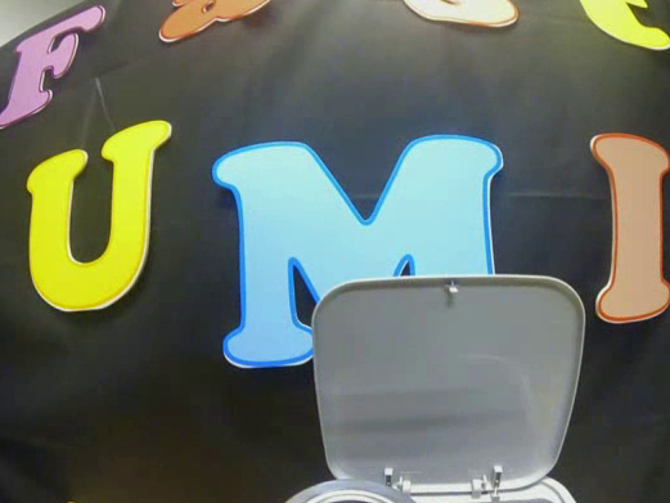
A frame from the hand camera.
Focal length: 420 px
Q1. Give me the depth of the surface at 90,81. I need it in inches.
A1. 23.4 inches from the camera.

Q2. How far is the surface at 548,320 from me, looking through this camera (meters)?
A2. Its depth is about 0.237 meters.

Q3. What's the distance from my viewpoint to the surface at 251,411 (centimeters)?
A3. About 47.4 centimeters from the camera.

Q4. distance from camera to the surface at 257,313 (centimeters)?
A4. The surface at 257,313 sits about 47.4 centimeters away.

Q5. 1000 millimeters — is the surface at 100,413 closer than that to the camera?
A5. yes

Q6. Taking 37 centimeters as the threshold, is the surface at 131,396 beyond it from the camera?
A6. yes

